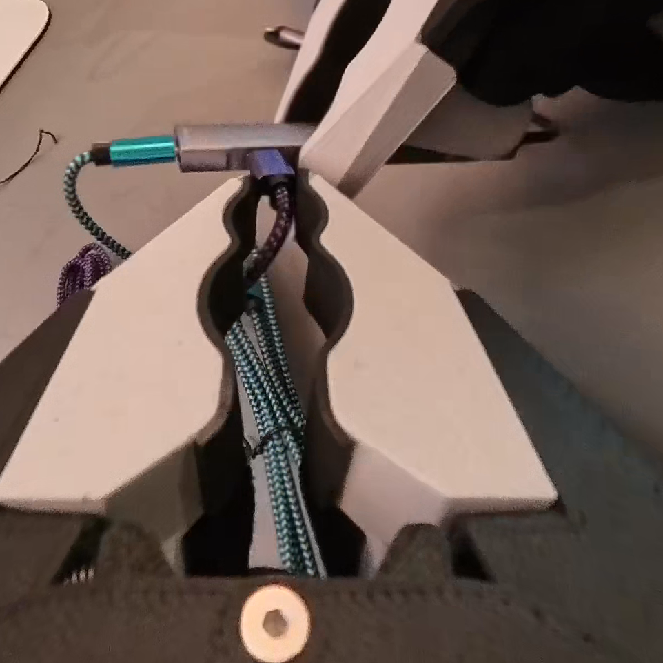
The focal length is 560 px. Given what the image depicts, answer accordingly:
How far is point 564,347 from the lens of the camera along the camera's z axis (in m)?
0.204

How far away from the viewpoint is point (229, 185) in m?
0.118

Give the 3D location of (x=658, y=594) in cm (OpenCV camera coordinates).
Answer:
(3.1, 2.4, 6.4)

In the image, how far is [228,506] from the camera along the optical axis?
8.32 inches

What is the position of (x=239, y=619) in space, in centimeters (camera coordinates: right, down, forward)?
(-0.9, 2.5, 5.5)

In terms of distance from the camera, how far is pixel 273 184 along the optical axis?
13.6cm

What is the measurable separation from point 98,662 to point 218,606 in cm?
1.1

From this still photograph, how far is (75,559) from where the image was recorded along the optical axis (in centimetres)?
6.1

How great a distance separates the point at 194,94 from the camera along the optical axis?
0.286 meters

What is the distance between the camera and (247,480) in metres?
0.214

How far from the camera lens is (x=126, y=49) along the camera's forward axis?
31.3 centimetres

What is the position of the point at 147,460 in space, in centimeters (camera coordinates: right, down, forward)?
(-2.3, 1.4, 6.9)

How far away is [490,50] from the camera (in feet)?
0.441
